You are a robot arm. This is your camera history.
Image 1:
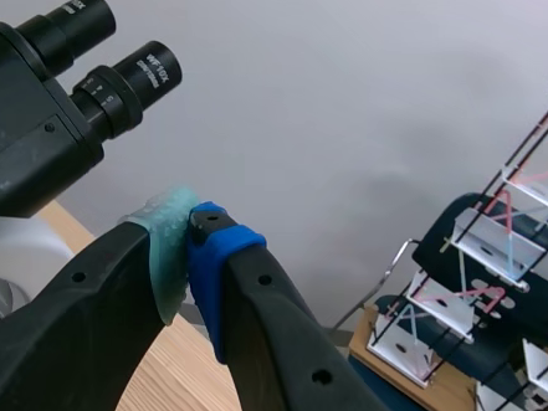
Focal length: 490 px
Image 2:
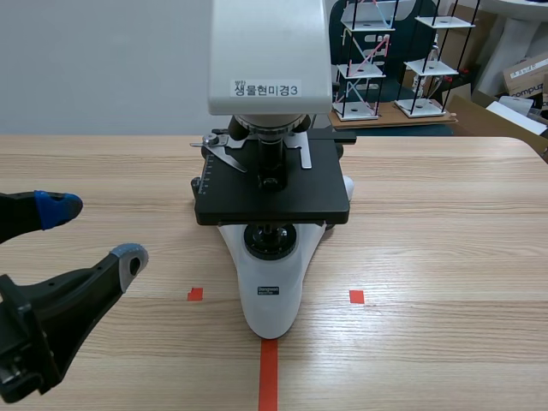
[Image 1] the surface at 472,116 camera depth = 123.6 cm.
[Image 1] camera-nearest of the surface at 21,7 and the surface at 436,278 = The surface at 21,7.
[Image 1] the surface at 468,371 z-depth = 121.9 cm.
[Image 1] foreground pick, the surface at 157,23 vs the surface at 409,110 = The surface at 157,23.
